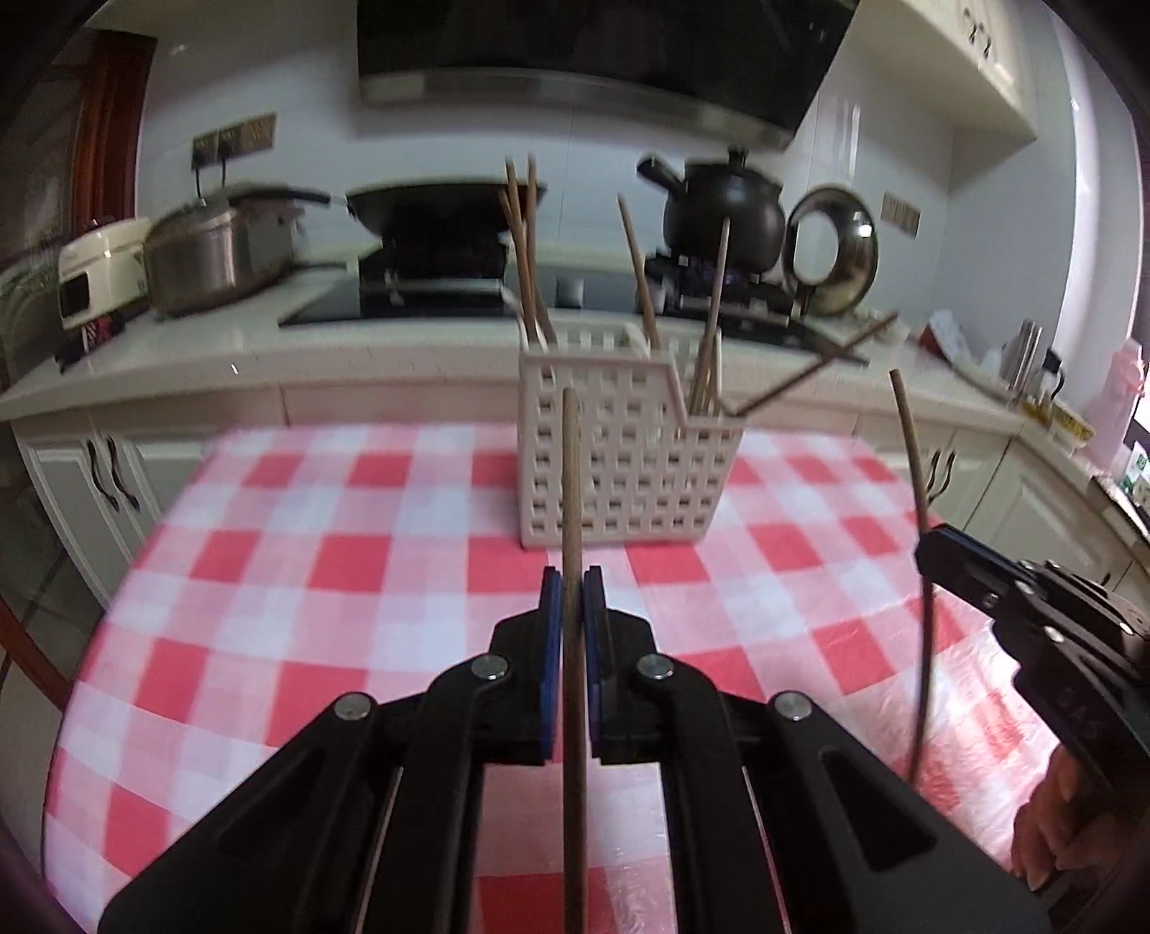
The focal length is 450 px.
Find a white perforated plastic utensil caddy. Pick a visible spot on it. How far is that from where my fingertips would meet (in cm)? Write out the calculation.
Where the fingertips would meet: pixel (572, 589), depth: about 13.1 cm
White perforated plastic utensil caddy: pixel (656, 465), depth: about 28.1 cm
Forward = object depth - fingertip depth = 28.1 - 13.1 = 15.0 cm
Right of the fingertips: about 5.3 cm
Down from the fingertips: about -4.0 cm
Distance = sqrt(forward^2 + right^2 + down^2) = sqrt(15.0^2 + 5.3^2 + (-4.0)^2) = 16.4 cm
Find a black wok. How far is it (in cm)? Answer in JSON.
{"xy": [461, 209], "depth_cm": 49.3}
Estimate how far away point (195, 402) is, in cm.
37.7
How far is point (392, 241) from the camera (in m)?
0.534
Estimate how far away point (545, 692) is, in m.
0.077
